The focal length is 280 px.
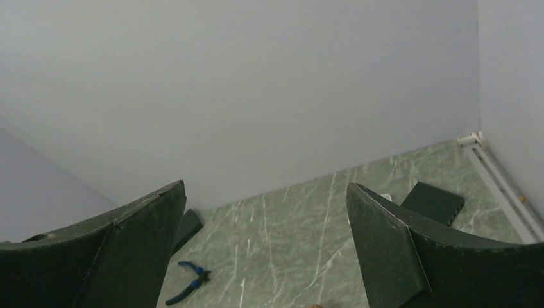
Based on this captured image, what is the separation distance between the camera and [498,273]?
50mm

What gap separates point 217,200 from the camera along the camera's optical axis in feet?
3.135

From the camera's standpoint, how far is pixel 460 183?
2.056 feet

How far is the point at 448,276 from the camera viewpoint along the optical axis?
0.061m

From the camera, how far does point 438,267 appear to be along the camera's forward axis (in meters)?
0.065

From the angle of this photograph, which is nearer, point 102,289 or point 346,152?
point 102,289

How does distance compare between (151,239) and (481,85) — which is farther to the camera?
(481,85)

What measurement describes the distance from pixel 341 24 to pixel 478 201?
1.529 ft

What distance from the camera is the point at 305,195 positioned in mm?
818

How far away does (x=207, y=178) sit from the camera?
0.886 metres

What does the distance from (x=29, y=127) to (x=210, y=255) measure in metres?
0.642

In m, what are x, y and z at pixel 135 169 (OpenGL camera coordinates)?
(-0.451, -0.052, -0.884)

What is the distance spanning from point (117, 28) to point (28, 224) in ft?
2.029

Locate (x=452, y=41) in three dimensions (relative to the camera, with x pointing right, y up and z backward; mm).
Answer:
(355, 225, -557)

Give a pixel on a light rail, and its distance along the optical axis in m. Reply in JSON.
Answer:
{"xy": [498, 176], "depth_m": 0.608}

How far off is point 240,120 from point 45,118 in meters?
0.554

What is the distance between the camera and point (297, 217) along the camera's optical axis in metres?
0.776

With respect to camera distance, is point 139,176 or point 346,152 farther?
point 139,176
